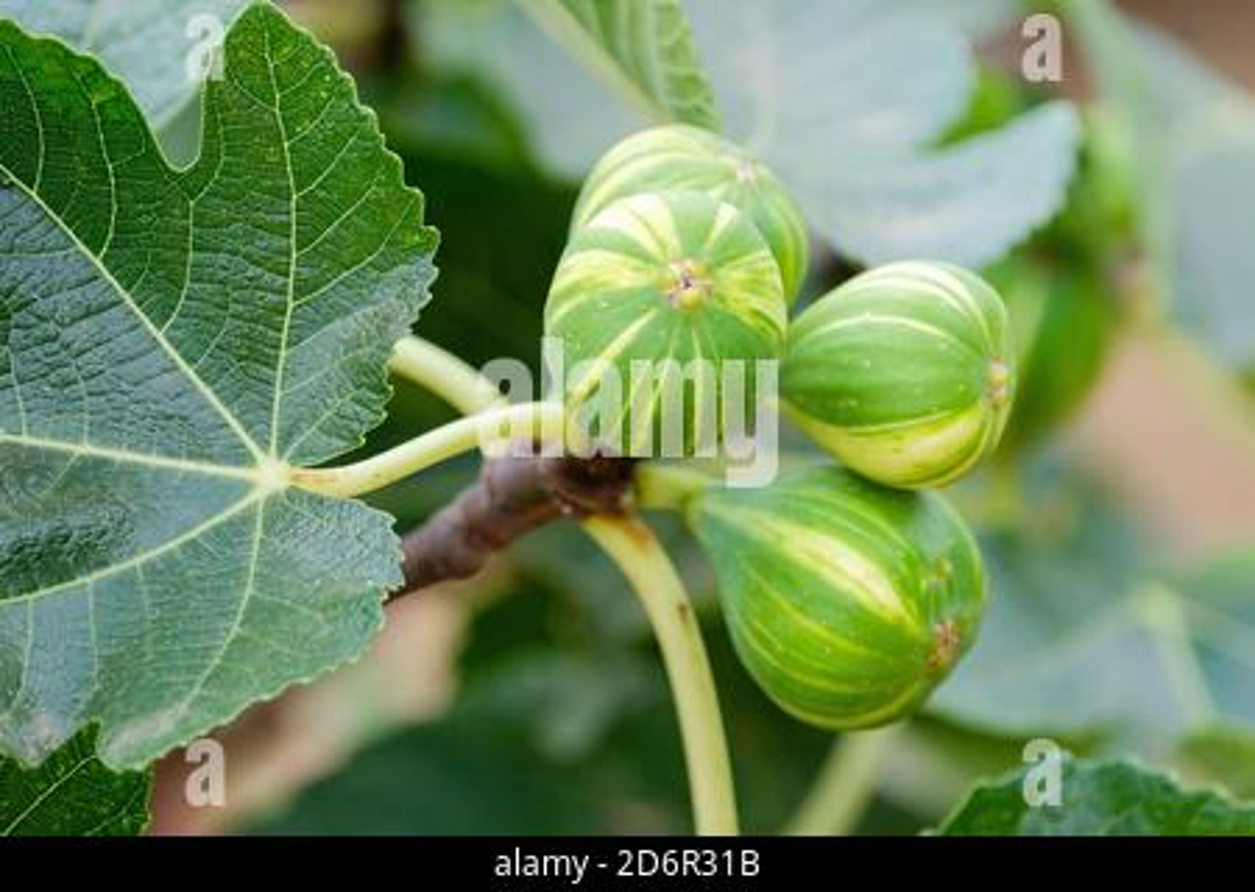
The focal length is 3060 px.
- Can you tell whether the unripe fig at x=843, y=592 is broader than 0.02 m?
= yes
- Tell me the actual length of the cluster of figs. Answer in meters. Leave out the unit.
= 0.091
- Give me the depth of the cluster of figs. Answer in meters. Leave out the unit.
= 0.447
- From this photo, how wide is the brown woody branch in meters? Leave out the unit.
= 0.012
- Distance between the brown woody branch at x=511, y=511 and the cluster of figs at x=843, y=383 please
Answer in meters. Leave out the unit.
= 0.058
